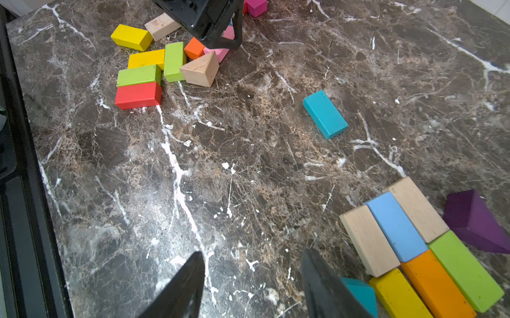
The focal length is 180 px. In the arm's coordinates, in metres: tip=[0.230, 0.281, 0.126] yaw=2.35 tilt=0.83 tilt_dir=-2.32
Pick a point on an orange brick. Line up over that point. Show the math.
Orange brick: pixel (447, 303)
Where the gripper would land: (258, 245)
Offset right in the picture ≈ 0.174 m
Offset up in the picture ≈ -0.043 m
Picture right, in the arm's axes = (cos(yaw), sin(yaw)) = (cos(2.35), sin(2.35)) = (-0.703, 0.711)
Picture up, in the arm's axes = (-sin(yaw), cos(yaw)) = (-0.711, -0.703)
Move = offset right × picture right + offset up × picture up = 0.174 × (-0.703, 0.711) + (-0.043) × (-0.711, -0.703) = (-0.092, 0.154) m
Goal = tip + move = (0.230, 0.281) + (-0.092, 0.154) = (0.138, 0.435) m
Distance to move = √((-0.092)² + 0.154²) = 0.179 m
Lined up before moving (within 0.02 m)? 0.179 ≥ 0.02, so no
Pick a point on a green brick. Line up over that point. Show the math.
Green brick: pixel (146, 74)
Where the gripper would land: (258, 245)
Offset right in the picture ≈ -0.172 m
Offset up in the picture ≈ 0.220 m
Picture right, in the arm's axes = (cos(yaw), sin(yaw)) = (cos(2.35), sin(2.35)) = (-0.703, 0.711)
Picture up, in the arm's axes = (-sin(yaw), cos(yaw)) = (-0.711, -0.703)
Move = offset right × picture right + offset up × picture up = -0.172 × (-0.703, 0.711) + 0.220 × (-0.711, -0.703) = (-0.036, -0.277) m
Goal = tip + move = (0.230, 0.281) + (-0.036, -0.277) = (0.194, 0.004) m
Distance to move = √((-0.036)² + (-0.277)²) = 0.279 m
Lined up before moving (within 0.02 m)? 0.279 ≥ 0.02, so no
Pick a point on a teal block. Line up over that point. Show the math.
Teal block: pixel (330, 122)
Where the gripper would land: (258, 245)
Offset right in the picture ≈ 0.092 m
Offset up in the picture ≈ 0.137 m
Picture right, in the arm's axes = (cos(yaw), sin(yaw)) = (cos(2.35), sin(2.35)) = (-0.703, 0.711)
Picture up, in the arm's axes = (-sin(yaw), cos(yaw)) = (-0.711, -0.703)
Move = offset right × picture right + offset up × picture up = 0.092 × (-0.703, 0.711) + 0.137 × (-0.711, -0.703) = (-0.162, -0.031) m
Goal = tip + move = (0.230, 0.281) + (-0.162, -0.031) = (0.068, 0.250) m
Distance to move = √((-0.162)² + (-0.031)²) = 0.165 m
Lined up before moving (within 0.02 m)? 0.165 ≥ 0.02, so no
